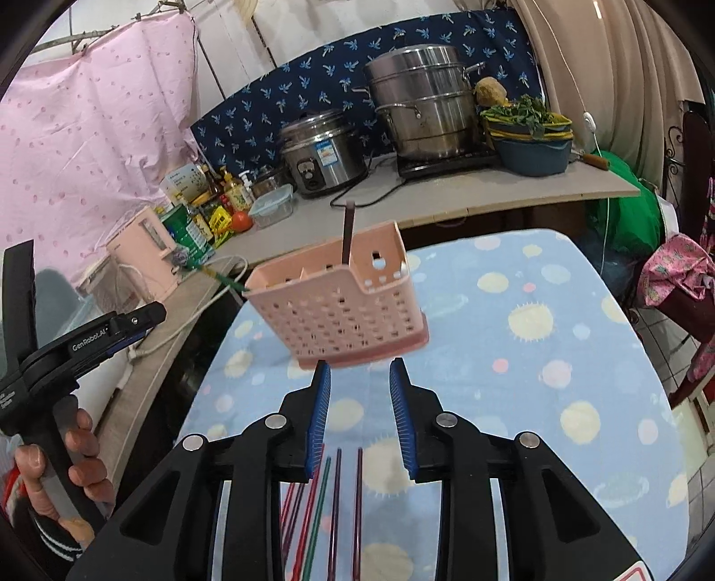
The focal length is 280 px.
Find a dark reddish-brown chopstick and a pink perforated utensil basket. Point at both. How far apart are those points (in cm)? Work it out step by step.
Dark reddish-brown chopstick: at (358, 479), depth ≈ 23.7 cm
Pink perforated utensil basket: at (353, 313), depth ≈ 30.1 cm
Difference across the image ≈ 16.6 cm
Depth difference = 30.1 - 23.7 = 6.4 cm
Distance = sqrt(difference across the image^2 + depth difference^2) = sqrt(16.6^2 + 6.4^2) = 17.8 cm
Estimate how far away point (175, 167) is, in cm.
89.7
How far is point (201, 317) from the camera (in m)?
0.662
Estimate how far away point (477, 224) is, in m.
0.580
